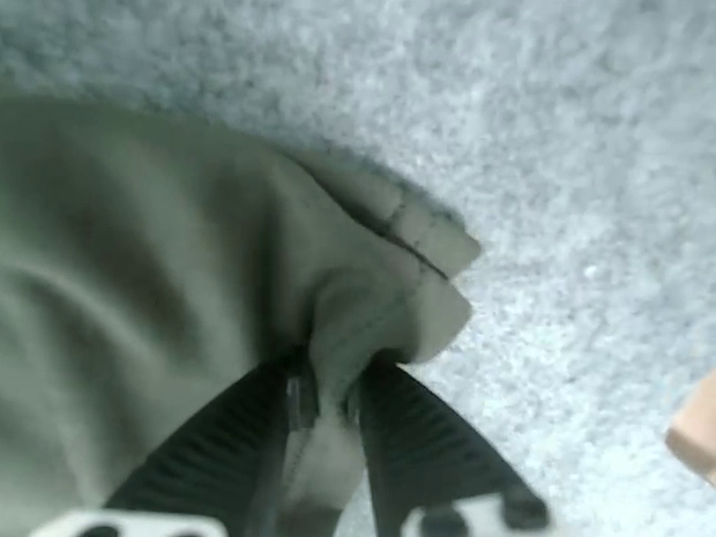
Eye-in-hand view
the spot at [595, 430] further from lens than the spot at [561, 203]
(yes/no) Yes
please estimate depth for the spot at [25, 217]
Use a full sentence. The camera depth at the spot at [25, 217] is 0.087 m.
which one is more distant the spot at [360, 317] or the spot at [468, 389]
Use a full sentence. Out of the spot at [360, 317] and the spot at [468, 389], the one further from the camera is the spot at [468, 389].
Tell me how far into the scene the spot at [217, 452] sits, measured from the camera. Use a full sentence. Seen from the camera, the spot at [217, 452] lies at a depth of 0.093 m.
